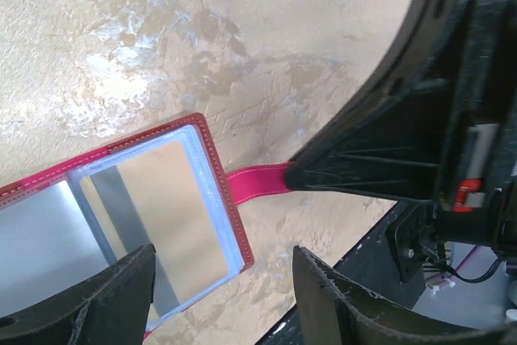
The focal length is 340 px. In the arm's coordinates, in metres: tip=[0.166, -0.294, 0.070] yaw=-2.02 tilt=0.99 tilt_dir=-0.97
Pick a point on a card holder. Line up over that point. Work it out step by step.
Card holder: pixel (47, 231)
Where the gripper would land: (174, 239)
Offset right in the image ≈ -0.061 m
Offset up in the image ≈ 0.009 m
Image right, in the arm's axes = (cos(yaw), sin(yaw)) = (cos(-2.02), sin(-2.02)) = (-0.434, -0.901)
Image up, in the arm's axes = (-sin(yaw), cos(yaw)) = (0.901, -0.434)
Move = offset right · image right + offset up · image up = -0.061 · (-0.434, -0.901) + 0.009 · (0.901, -0.434) = (0.035, 0.051) m
Goal = tip + move = (0.166, -0.294) + (0.035, 0.051) = (0.201, -0.243) m
Distance to move = √(0.035² + 0.051²) = 0.062 m
Lined up before the move (within 0.02 m)? 0.062 ≥ 0.02, so no
